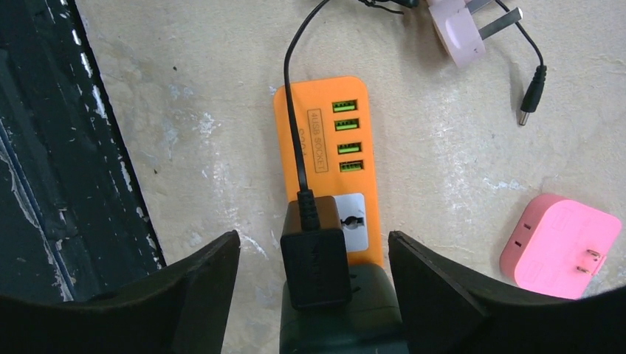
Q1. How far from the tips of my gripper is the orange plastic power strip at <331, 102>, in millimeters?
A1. 68mm.

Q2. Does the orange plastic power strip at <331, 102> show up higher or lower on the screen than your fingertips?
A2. Higher.

